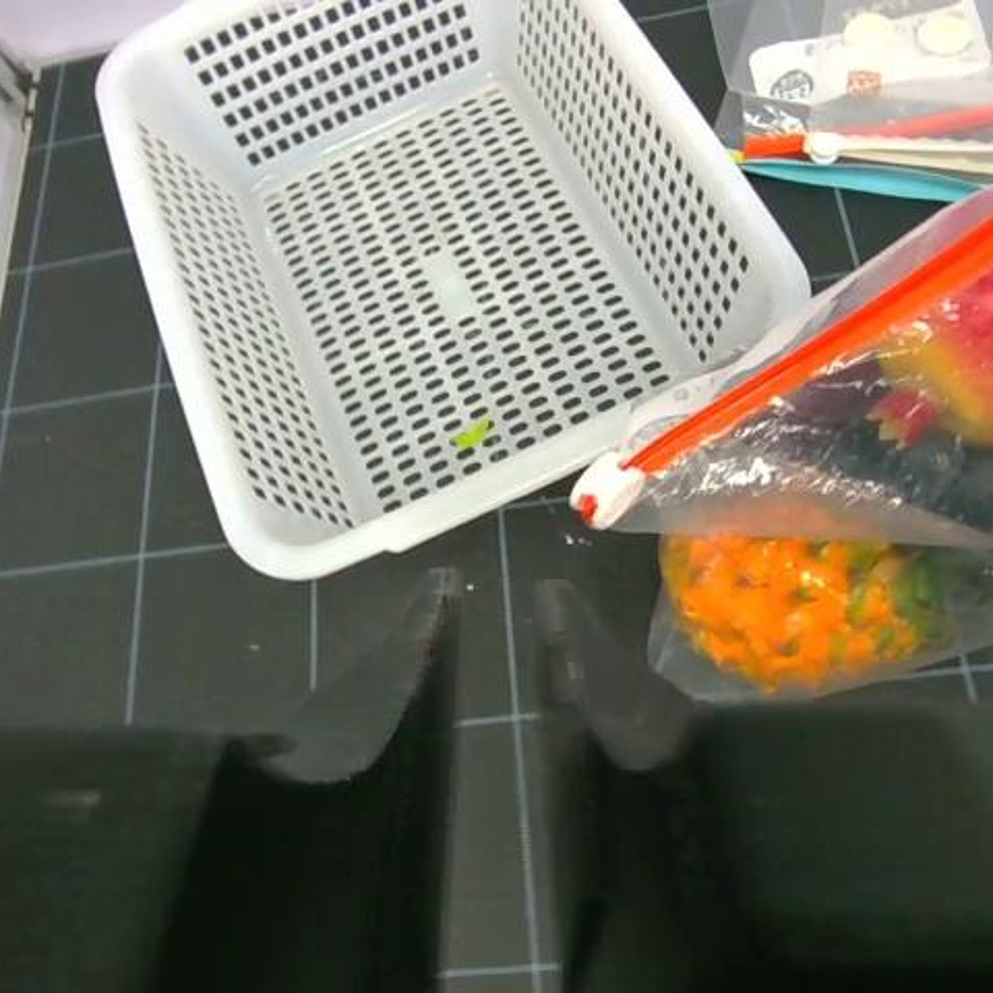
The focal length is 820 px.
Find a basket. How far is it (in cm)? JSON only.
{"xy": [640, 185], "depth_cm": 42.1}
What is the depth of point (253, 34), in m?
0.466
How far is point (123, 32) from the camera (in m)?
0.618
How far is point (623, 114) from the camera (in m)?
0.416
